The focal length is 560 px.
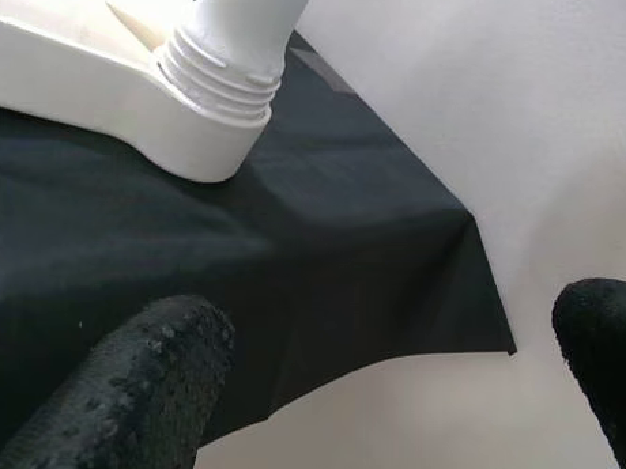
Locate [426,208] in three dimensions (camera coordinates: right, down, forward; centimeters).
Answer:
(8.4, -1.9, 40.6)

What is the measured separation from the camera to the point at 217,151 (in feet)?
0.93

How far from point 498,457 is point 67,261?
37.3 cm

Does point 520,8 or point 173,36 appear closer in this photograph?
point 173,36

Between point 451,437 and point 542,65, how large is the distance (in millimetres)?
314

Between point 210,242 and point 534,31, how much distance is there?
296 mm

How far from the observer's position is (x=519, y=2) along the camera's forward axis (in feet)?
1.36

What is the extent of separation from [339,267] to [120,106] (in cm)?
15.1

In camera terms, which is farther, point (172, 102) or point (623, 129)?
point (623, 129)

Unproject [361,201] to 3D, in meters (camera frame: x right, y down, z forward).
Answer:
(0.033, -0.022, 0.372)

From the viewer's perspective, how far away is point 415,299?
426 mm

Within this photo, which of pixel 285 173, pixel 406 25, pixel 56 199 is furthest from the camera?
pixel 406 25

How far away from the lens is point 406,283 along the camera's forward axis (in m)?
0.41

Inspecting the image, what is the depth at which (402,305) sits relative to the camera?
1.365 ft

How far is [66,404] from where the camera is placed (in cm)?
6.5

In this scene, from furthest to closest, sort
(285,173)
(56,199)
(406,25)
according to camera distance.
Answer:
(406,25) → (285,173) → (56,199)

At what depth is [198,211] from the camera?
0.936 feet

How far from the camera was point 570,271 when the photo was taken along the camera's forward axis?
39.8 cm

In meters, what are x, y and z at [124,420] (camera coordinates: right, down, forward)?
(-0.021, 0.021, 0.064)

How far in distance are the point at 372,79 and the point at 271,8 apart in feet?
0.86

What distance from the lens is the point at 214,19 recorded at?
26.5cm

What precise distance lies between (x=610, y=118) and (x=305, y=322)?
254 mm

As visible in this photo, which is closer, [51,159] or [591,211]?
[51,159]
